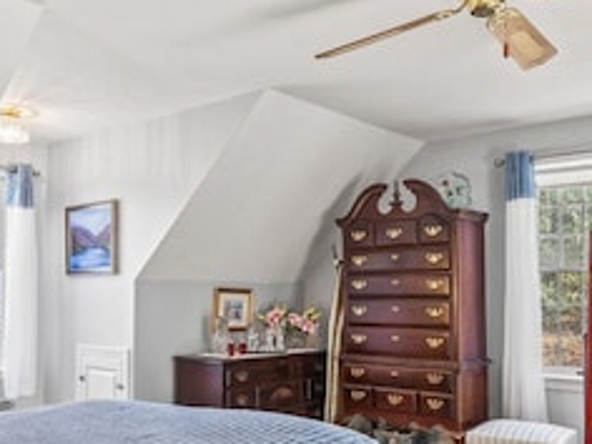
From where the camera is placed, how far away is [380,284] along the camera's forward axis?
4.76 m

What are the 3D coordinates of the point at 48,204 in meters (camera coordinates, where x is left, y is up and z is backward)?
(1.82, 0.10, -5.40)

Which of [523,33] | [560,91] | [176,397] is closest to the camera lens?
[523,33]

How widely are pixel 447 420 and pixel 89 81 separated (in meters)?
2.88

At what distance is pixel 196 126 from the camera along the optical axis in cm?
440

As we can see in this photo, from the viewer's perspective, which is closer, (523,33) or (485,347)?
(523,33)

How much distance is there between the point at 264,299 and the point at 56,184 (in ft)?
5.78

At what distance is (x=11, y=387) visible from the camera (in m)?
5.05

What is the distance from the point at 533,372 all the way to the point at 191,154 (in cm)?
258

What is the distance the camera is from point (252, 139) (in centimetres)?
430

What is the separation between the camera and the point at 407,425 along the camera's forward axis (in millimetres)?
4443

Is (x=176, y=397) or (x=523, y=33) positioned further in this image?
(x=176, y=397)

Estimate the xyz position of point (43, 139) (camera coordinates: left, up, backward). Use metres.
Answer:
(1.79, 0.56, -5.28)

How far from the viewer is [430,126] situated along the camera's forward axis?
4804 millimetres

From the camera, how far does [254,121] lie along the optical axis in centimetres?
418

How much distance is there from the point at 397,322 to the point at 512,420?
99cm

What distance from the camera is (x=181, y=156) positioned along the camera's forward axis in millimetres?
4467

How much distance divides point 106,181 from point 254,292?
1347 mm

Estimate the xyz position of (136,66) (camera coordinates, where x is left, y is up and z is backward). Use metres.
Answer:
(0.78, 0.75, -3.66)

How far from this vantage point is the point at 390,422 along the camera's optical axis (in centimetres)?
460

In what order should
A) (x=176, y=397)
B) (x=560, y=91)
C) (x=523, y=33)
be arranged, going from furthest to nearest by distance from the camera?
(x=176, y=397) > (x=560, y=91) > (x=523, y=33)

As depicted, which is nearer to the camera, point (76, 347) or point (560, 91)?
point (560, 91)

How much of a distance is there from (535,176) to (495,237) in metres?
0.49
